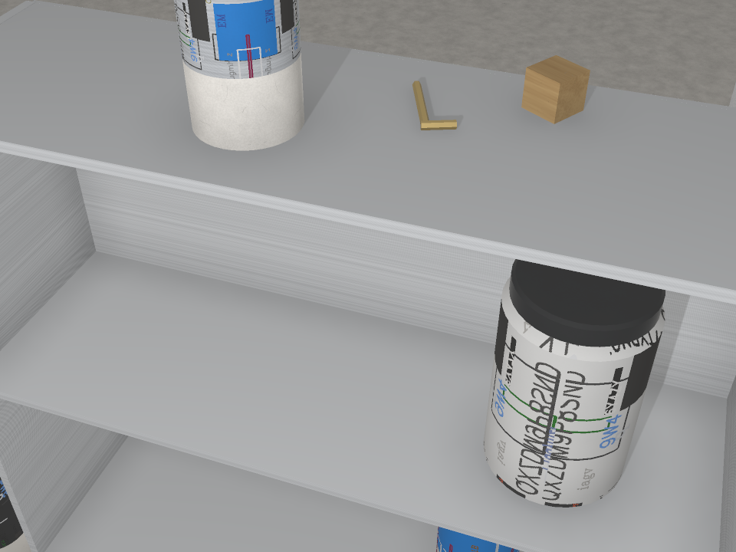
> Camera-to-hex key at (424,113) range, in inches? Digits only.
18.6
> What's the distance between the cube at (555,89) and the hex key at (424,113), in inches? Digits only.
2.7
> From this vantage point, how far off is the cube at (555,89), in inches? Digits only.
18.2
> Is the surface at (78,180) more remote from the camera than the jar at (568,381)? Return a boolean.
True
> the depth at the surface at (683,403), in inches? Digits only.
23.7
> camera to the surface at (708,239) distance pls
Give it in inches. Digits only.
15.5
